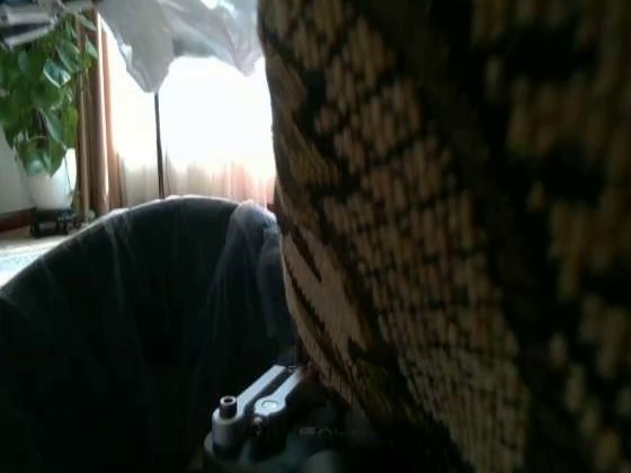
Between the spot at pixel (165, 117) and the spot at pixel (58, 140), the one lying at greater depth is the spot at pixel (165, 117).
The direct distance between the spot at pixel (228, 164) and the spot at pixel (9, 214) works out to 1.59 meters.
Of the spot at pixel (212, 208) and the spot at pixel (228, 164), the one in front from the camera's view is the spot at pixel (212, 208).
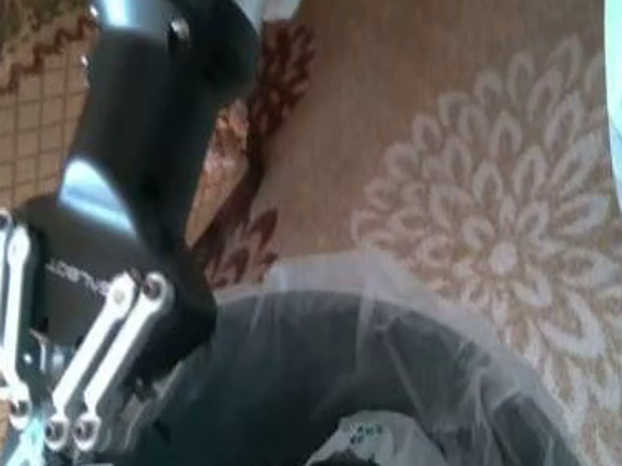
Between the spot at pixel (339, 133) and the spot at pixel (574, 116), the one lying at greater depth is the spot at pixel (339, 133).
The direct distance between the spot at pixel (128, 219) and the spot at pixel (120, 15) works out to 0.07 meters.
Of the spot at pixel (128, 219) and the spot at pixel (19, 189), the one in front from the camera's view is the spot at pixel (128, 219).
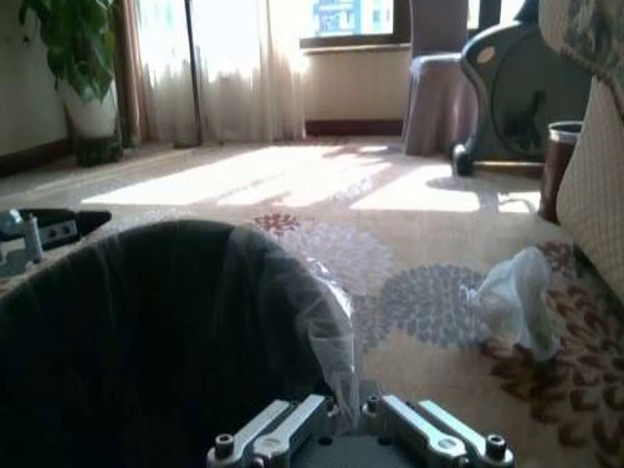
Between the spot at pixel (247, 126) and the spot at pixel (553, 284), the one lying at greater depth is the spot at pixel (247, 126).
The direct distance between the spot at pixel (489, 260) and the spot at pixel (247, 126) works out to 2.29 meters.
Of the spot at pixel (337, 86) and the spot at pixel (489, 260), the one in front from the camera's view is the spot at pixel (489, 260).
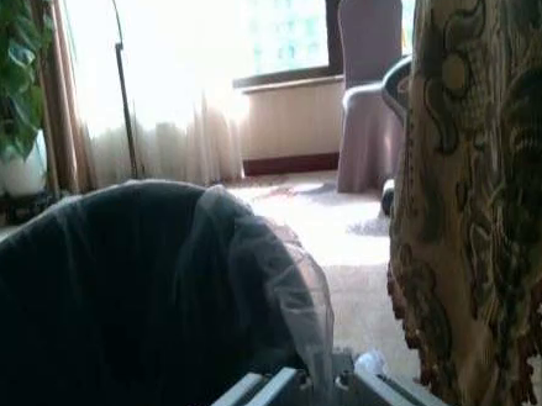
Between the spot at pixel (311, 68) and the spot at pixel (515, 74), the one lying at greater depth is the spot at pixel (311, 68).
The direct distance between the spot at pixel (515, 74) and the spot at pixel (293, 301) works out to 0.13 meters.
Of the spot at pixel (201, 15) and the spot at pixel (485, 214), the one in front from the camera's view is the spot at pixel (485, 214).
